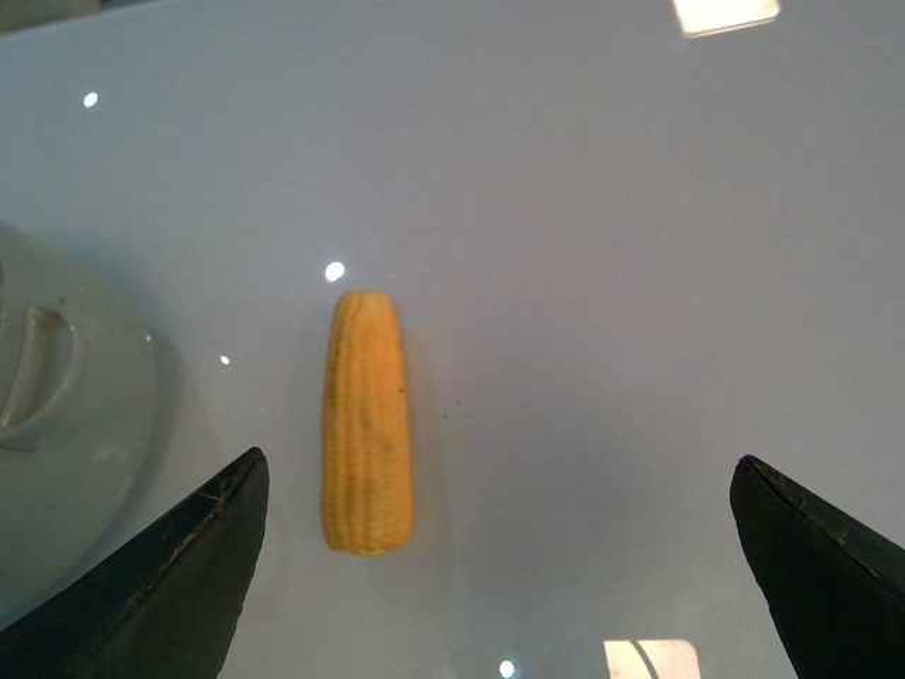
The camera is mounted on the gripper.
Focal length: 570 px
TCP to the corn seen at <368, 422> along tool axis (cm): 16.8
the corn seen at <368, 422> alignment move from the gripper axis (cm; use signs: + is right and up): [-5.4, -11.9]
